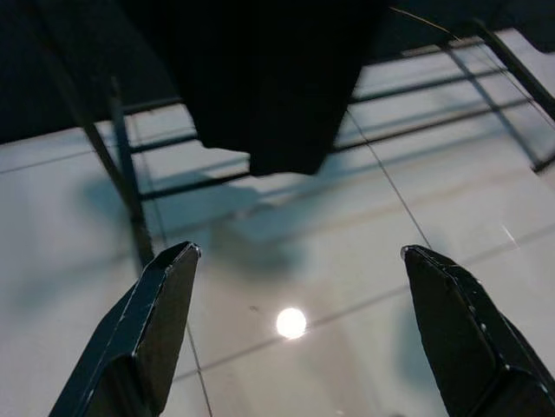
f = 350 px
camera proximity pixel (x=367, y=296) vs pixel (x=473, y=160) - Pixel (x=367, y=296)
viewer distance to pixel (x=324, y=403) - 63 centimetres
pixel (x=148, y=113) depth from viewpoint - 86 centimetres
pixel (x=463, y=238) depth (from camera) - 81 centimetres
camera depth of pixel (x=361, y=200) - 82 centimetres
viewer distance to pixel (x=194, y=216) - 77 centimetres
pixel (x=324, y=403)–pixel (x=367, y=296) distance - 22 centimetres
